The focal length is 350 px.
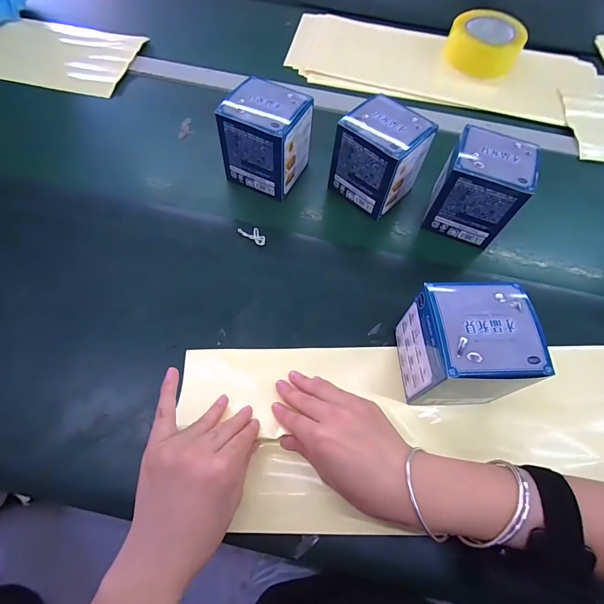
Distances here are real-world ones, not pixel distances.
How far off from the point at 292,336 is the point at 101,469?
0.201m

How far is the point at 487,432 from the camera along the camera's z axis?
12.37 inches

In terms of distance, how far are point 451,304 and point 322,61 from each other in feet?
1.616

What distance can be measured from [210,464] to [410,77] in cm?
67.6

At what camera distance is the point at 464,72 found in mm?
608

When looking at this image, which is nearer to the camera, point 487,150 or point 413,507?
point 413,507

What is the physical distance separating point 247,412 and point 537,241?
1.778 feet

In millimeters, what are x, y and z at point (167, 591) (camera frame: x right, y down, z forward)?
(-81, 173, 207)

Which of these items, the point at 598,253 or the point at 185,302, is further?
the point at 598,253

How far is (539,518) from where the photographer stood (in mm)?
214

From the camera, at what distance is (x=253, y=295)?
1.229 ft

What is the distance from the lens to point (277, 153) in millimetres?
376

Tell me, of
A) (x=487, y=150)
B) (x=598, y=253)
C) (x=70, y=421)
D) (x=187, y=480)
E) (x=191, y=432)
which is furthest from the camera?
(x=598, y=253)

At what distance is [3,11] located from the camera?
1.860ft

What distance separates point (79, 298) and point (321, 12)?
663 millimetres

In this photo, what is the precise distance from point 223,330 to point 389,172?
240 mm

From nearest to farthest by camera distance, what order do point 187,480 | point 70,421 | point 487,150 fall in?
1. point 187,480
2. point 70,421
3. point 487,150

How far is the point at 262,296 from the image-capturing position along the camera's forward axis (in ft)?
1.233

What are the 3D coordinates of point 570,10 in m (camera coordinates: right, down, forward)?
(0.790, -0.860, 1.017)

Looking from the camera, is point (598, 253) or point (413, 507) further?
point (598, 253)

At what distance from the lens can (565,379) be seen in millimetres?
332

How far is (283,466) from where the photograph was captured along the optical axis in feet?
0.953

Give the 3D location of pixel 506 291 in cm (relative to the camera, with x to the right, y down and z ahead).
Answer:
(16.5, -0.8, 27.8)
